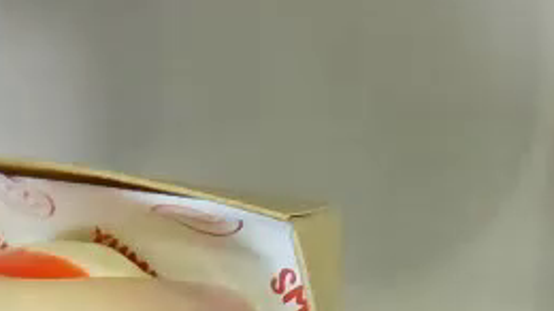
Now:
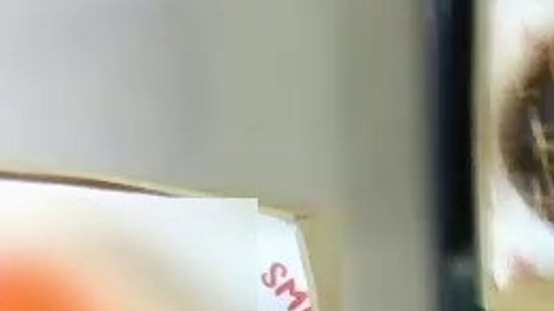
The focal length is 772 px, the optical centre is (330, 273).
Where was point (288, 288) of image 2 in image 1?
moved
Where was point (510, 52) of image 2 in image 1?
out of view
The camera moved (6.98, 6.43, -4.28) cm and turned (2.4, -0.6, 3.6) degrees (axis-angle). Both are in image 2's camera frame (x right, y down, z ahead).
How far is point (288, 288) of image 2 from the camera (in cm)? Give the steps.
Match in image 1: it moved, so can't triangulate
Depth ≈ 14.3 cm
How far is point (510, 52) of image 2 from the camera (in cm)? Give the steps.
Match in image 1: out of view, so can't triangulate
Depth ≈ 24.7 cm
